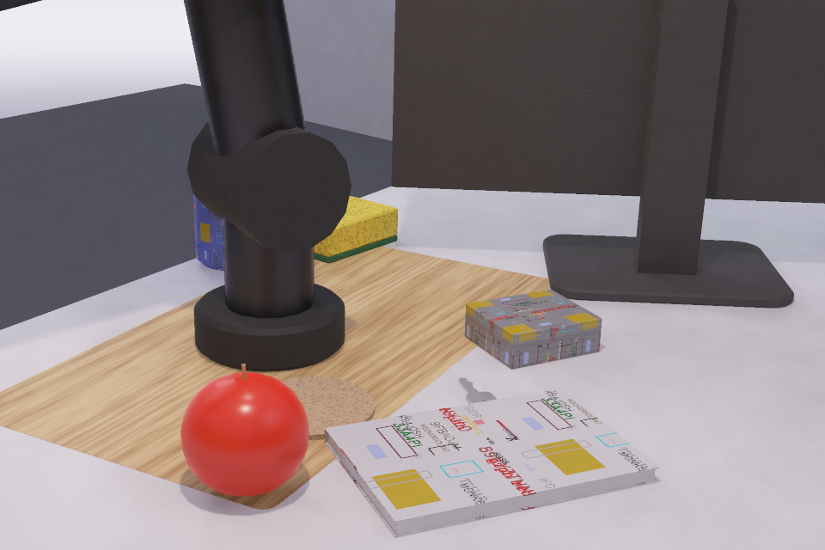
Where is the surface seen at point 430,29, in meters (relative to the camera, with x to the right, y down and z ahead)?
(0.016, -0.221, 1.032)

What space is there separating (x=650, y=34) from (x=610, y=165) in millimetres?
124

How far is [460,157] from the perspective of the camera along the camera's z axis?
107.0cm

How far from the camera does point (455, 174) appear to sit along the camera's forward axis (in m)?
1.08

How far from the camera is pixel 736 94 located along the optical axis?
103.8 centimetres

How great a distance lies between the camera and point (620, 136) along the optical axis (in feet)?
3.46

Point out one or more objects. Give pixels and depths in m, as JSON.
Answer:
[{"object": "key", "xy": [474, 393], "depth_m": 0.832}, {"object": "monitor", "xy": [621, 126], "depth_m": 1.053}]

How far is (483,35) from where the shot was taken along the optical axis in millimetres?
1031

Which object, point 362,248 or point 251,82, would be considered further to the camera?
point 362,248

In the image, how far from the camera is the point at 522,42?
103.2 centimetres

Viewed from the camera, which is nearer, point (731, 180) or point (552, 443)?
point (552, 443)

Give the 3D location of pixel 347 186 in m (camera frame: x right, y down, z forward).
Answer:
(-0.048, -0.066, 0.854)

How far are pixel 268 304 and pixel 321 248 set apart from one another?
0.784 ft

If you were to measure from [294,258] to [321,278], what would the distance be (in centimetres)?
20.0

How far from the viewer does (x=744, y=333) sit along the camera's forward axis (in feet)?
3.16

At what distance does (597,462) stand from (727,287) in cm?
37.6

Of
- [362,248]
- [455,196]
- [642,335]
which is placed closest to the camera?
[642,335]

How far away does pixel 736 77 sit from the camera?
3.390ft
